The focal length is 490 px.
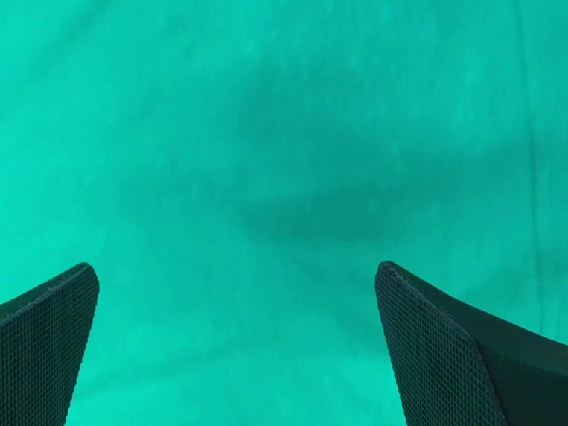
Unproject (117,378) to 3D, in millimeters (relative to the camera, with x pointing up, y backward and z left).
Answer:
(-96, -276, 97)

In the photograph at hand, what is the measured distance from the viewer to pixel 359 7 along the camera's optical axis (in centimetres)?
19.6

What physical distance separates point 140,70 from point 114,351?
0.512ft

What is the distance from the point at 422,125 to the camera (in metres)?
0.205

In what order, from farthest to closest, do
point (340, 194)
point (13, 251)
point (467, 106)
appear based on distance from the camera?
point (13, 251)
point (340, 194)
point (467, 106)

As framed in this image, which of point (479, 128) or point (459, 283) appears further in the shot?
point (459, 283)

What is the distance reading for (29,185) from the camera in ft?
0.819

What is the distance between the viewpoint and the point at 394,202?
21.6cm

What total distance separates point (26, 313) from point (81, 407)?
0.224 metres

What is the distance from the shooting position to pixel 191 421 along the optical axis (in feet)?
0.899

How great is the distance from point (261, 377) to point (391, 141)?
0.454ft

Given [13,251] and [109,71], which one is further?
[13,251]

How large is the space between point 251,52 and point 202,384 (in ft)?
0.577

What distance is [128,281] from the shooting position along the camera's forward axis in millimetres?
254

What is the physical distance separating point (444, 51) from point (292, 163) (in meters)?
0.077

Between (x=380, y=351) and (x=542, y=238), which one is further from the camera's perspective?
(x=380, y=351)

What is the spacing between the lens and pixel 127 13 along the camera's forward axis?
0.213 meters

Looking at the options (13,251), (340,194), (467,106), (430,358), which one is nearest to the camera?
(430,358)

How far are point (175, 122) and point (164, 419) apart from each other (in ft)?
0.564

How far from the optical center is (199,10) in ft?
0.680

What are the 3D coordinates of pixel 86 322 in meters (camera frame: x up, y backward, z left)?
(-0.032, -0.138, 0.058)

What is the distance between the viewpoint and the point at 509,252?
0.213 meters

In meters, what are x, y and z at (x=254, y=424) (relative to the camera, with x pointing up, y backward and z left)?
(-0.116, -0.266, 0.017)
